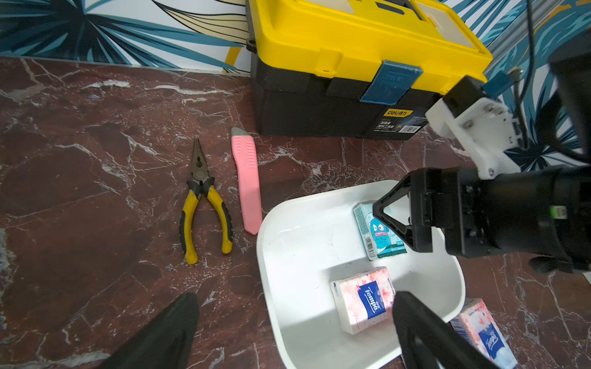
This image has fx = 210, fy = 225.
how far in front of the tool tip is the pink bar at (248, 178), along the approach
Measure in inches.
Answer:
7.9
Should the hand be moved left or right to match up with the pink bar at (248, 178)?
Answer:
left
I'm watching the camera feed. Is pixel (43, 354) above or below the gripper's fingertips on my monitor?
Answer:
below
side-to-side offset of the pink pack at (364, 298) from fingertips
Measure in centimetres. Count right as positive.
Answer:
8.1
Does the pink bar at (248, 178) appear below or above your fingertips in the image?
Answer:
above
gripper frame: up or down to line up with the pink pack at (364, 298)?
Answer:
down
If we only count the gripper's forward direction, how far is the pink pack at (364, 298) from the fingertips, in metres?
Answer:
0.098
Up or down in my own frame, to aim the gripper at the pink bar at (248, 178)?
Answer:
down
